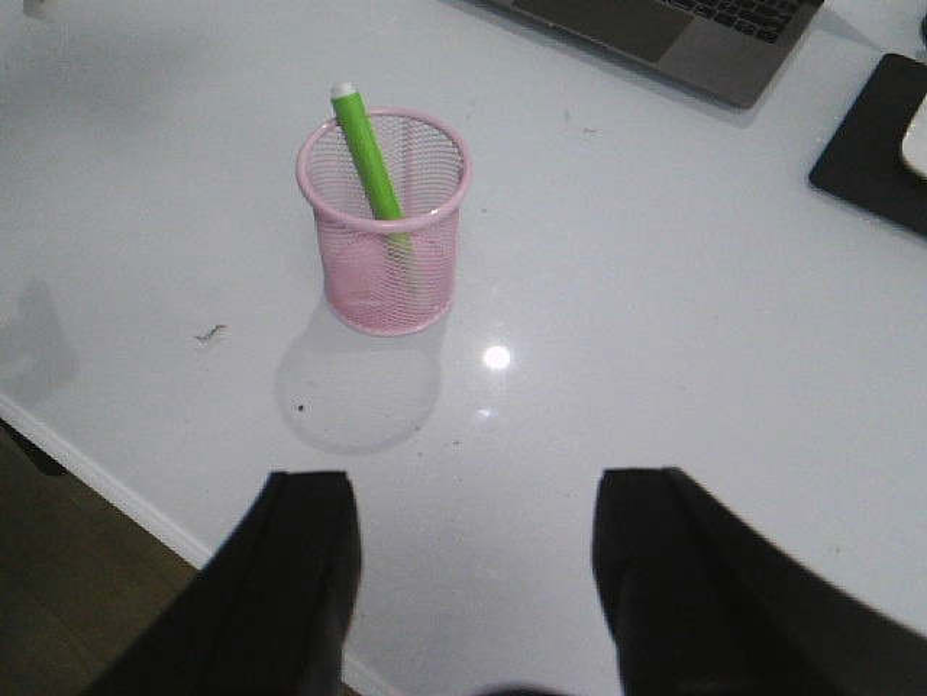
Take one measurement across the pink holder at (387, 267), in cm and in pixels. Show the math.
Actual span: about 7.1 cm
Edges: (316, 222), (456, 222)
Span in the image = 456 - 316 = 140 px
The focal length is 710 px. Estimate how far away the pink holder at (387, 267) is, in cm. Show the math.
Depth = focal length * actual span / span in the image = 710 * 7.1 / 140 = 36.0 cm
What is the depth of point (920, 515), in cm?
37.4
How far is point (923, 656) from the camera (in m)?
0.069
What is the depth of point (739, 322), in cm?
44.1
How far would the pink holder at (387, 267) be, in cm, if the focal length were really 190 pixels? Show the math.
Depth = focal length * actual span / span in the image = 190 * 7.1 / 140 = 9.6 cm
